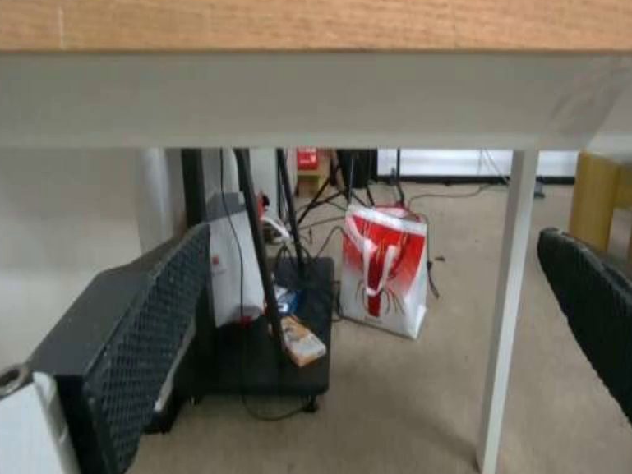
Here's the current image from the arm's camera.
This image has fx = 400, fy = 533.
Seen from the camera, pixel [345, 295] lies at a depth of 1442 mm.
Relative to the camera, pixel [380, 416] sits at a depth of 1085 mm.
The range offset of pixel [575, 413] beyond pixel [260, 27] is 902 mm.
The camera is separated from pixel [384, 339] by 1364 mm.
